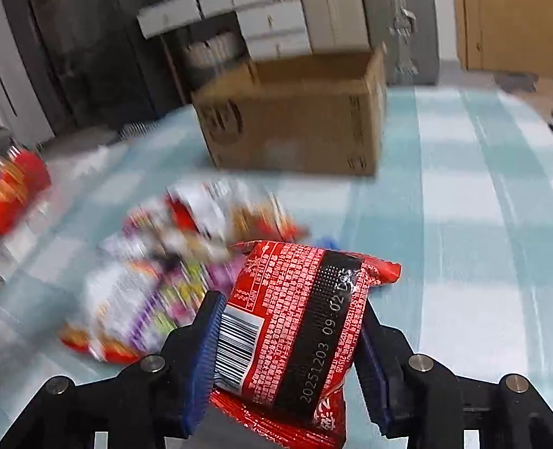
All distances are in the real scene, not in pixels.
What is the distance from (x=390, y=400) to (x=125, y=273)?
0.238 meters

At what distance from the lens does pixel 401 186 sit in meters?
0.340

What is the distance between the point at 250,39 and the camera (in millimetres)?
1772

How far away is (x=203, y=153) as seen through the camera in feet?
1.590

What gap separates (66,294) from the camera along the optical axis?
1.016 ft

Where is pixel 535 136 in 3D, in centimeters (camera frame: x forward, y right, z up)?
(36.0, 37.1, 12.6)

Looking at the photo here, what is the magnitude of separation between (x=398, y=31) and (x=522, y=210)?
1.651m

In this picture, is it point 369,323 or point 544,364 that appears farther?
point 544,364

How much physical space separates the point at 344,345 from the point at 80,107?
10.729ft

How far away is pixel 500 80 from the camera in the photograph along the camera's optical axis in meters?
1.828

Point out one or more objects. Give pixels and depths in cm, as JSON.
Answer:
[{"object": "red snack packet", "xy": [297, 337], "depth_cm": 10.3}]

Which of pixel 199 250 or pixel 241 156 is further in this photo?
pixel 241 156

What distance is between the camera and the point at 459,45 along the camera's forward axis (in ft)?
6.492

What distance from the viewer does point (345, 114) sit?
0.320m

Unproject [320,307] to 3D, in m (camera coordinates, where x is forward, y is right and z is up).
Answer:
(0.106, 0.014, -0.027)

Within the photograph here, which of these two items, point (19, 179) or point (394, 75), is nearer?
point (19, 179)

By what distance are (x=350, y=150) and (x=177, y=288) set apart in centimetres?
22.6

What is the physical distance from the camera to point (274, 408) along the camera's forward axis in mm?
98
